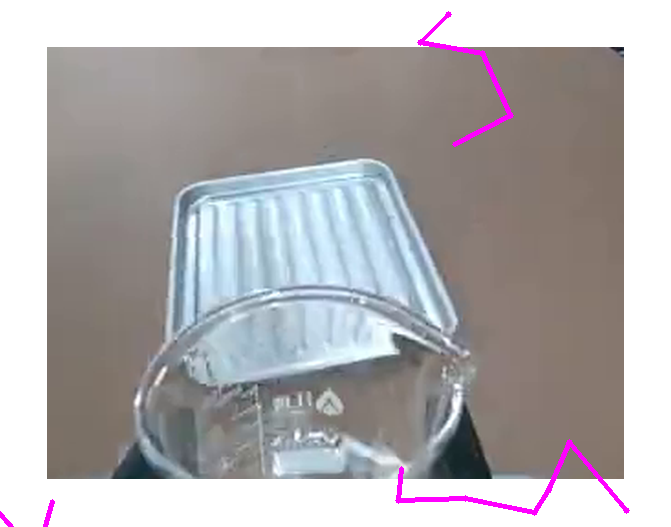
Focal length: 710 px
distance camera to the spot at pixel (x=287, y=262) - 568 mm
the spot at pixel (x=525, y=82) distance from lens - 812 mm
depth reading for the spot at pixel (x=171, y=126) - 793 mm
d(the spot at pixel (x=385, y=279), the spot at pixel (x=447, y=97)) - 340 mm
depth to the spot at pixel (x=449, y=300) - 505 mm
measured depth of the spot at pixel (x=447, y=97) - 796 mm
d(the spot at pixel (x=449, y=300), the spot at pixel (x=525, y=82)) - 414 mm
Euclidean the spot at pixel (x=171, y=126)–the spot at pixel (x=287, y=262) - 310 mm
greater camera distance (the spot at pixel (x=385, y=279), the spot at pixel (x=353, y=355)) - The spot at pixel (x=385, y=279)
